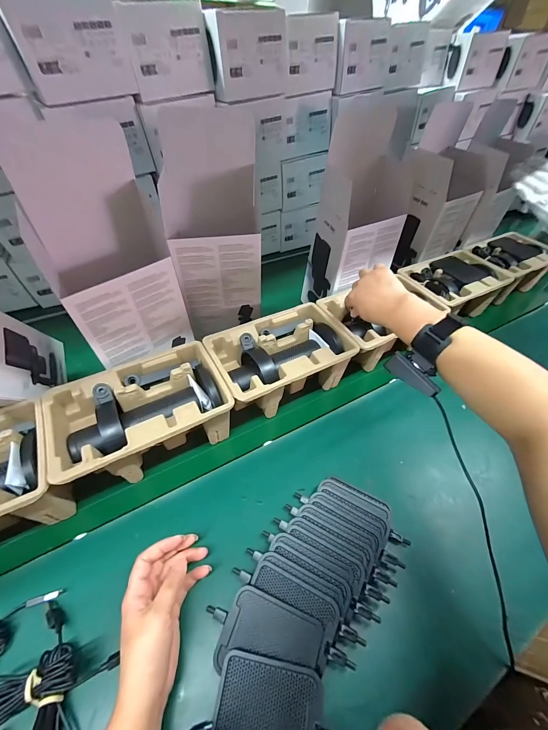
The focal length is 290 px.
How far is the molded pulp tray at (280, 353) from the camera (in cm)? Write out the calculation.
Edge pixels: (235, 407), (359, 347)
Physical size: about 24.6 cm
Size in the image = sqrt((359 - 235)^2 + (407 - 347)^2) = 138 px
Distance from the camera = focal length * physical size / size in the image = 290 * 24.6 / 138 = 51.7 cm
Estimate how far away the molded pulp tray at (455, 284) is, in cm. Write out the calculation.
Edge pixels: (399, 269), (482, 313)
Physical size: about 22.2 cm
Size in the image = sqrt((482 - 399)^2 + (313 - 269)^2) = 94 px
Distance from the camera = focal length * physical size / size in the image = 290 * 22.2 / 94 = 68.5 cm
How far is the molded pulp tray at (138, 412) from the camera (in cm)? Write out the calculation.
Edge pixels: (46, 465), (234, 399)
Physical size: about 30.0 cm
Size in the image = sqrt((234 - 46)^2 + (465 - 399)^2) = 199 px
Distance from the camera = focal length * physical size / size in the image = 290 * 30.0 / 199 = 43.7 cm
